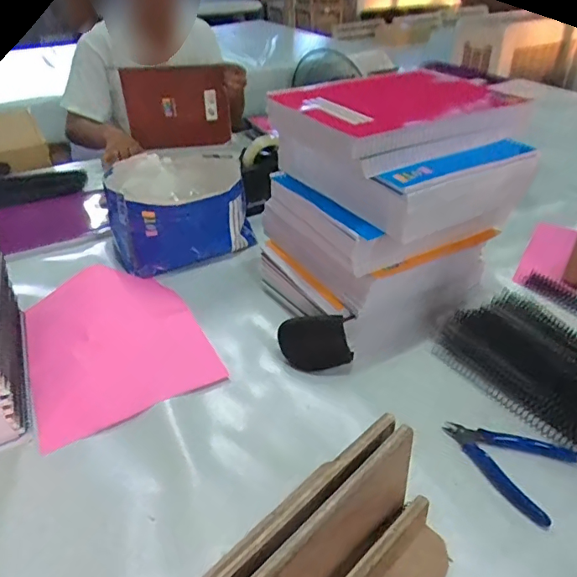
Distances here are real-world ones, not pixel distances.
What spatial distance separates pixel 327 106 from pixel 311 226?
0.14 m

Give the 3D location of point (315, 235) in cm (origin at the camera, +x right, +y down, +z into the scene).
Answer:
(3.3, -6.4, 58.7)

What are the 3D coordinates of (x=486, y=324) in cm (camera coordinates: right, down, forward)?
(25.6, 4.7, 63.7)

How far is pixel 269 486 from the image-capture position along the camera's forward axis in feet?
1.54

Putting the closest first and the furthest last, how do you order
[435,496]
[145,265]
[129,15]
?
[435,496] < [145,265] < [129,15]

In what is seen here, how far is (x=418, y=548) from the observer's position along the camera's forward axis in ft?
1.34

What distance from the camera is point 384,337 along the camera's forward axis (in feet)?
1.95

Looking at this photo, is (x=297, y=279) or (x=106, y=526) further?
(x=297, y=279)

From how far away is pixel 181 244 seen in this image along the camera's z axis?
0.73 m

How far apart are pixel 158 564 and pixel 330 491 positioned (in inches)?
6.94

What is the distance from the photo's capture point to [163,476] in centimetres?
47.9

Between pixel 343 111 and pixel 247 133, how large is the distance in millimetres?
697

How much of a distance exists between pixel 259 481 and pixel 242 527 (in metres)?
0.04

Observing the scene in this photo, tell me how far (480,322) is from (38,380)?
54.6cm

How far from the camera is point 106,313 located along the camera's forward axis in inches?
24.79

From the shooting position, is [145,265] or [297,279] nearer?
[297,279]

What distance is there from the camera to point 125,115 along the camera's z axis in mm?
1151

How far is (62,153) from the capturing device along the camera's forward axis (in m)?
1.25

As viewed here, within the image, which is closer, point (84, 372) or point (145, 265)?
point (84, 372)

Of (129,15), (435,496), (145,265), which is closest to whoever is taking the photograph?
(435,496)

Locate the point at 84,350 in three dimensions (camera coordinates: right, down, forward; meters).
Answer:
(-0.246, 0.074, 0.590)

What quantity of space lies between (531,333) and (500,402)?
12.7 centimetres

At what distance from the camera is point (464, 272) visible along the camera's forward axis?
649mm
